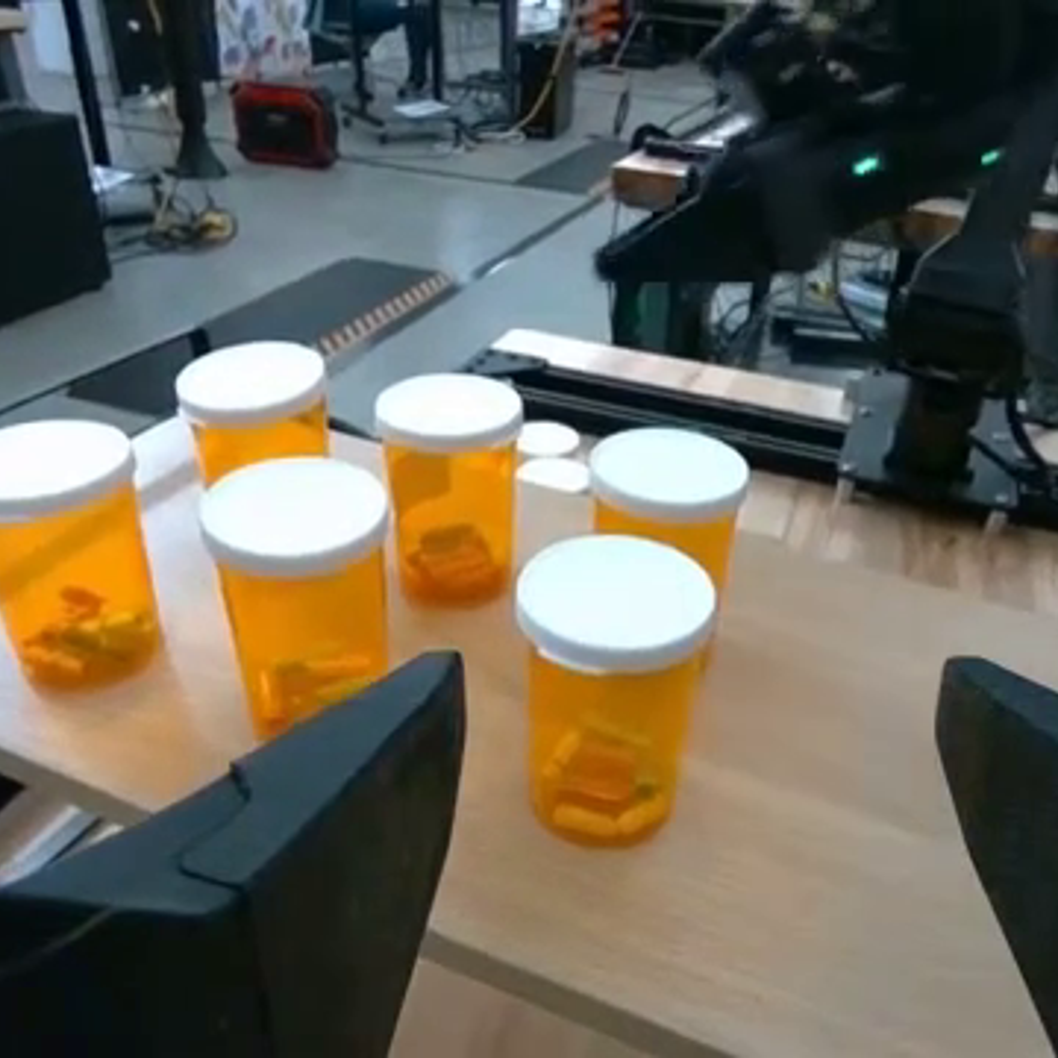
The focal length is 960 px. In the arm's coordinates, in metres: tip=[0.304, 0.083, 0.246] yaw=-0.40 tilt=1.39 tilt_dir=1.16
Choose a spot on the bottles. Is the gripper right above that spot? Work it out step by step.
Bottles: at (615, 683)
Going straight down, the gripper lands: below the picture
Error right in the picture ~ -0.011 m
Error up in the picture ~ 0.076 m
Picture right, in the arm's axes = (cos(yaw), sin(yaw)) = (cos(-0.40), sin(-0.40)) = (0.921, -0.389)
Picture up, in the arm's axes = (-sin(yaw), cos(yaw)) = (0.389, 0.921)
Move = error right * picture right + error up * picture up = -0.011 * (0.921, -0.389) + 0.076 * (0.389, 0.921) = (0.019, 0.074) m
Goal = tip + move = (0.304, 0.083) + (0.019, 0.074) = (0.323, 0.157) m
Length of the move = sqrt(0.019**2 + 0.074**2) = 0.076 m
Lined up (within 0.02 m)? 0.076 >= 0.02, so no
